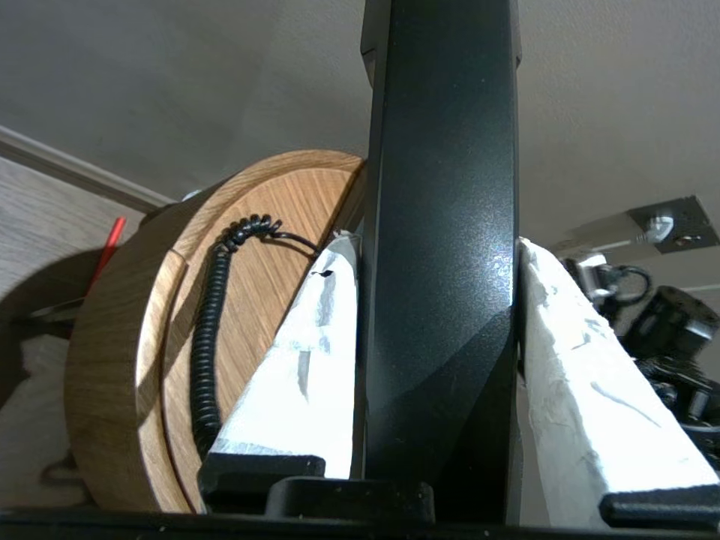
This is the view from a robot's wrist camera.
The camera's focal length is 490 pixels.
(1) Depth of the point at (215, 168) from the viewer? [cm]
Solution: 72.7 cm from the camera.
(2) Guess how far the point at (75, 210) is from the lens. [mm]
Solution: 839 mm or so.
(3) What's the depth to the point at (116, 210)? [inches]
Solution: Around 34.8 in.
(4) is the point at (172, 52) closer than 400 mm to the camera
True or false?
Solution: false
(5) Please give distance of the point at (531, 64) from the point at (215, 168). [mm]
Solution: Looks like 463 mm.
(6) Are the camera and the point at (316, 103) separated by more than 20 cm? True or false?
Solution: true
